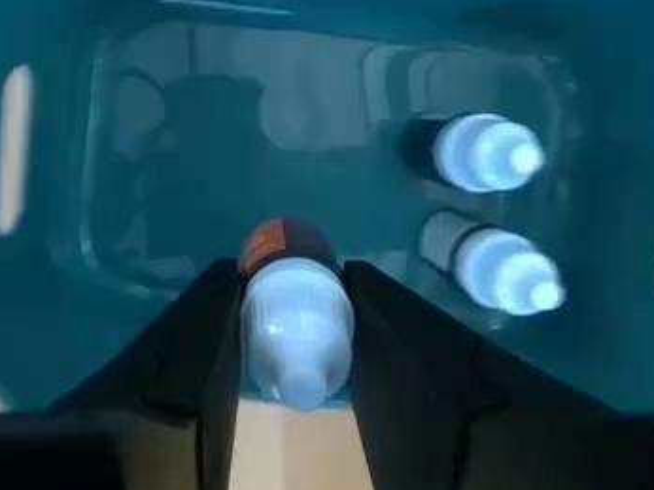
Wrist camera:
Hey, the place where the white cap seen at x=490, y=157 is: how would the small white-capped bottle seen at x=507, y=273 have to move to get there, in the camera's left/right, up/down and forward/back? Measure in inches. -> 0.2 to the left, 1.0 up, 0.2 back
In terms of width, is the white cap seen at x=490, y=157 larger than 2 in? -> no
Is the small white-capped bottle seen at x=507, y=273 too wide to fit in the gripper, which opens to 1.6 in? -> no
